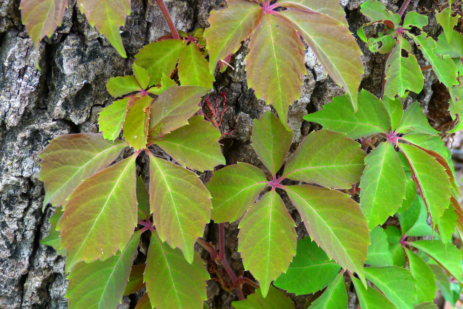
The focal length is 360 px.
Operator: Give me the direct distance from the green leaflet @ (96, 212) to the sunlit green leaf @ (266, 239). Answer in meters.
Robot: Approx. 0.109 m
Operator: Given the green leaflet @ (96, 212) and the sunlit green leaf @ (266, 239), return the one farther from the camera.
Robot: The sunlit green leaf
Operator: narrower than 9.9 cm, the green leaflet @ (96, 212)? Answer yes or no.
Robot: Yes
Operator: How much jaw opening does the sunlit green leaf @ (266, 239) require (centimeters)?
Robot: Approx. 3.8 cm
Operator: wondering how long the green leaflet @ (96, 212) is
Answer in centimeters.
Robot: Approx. 7.7 cm
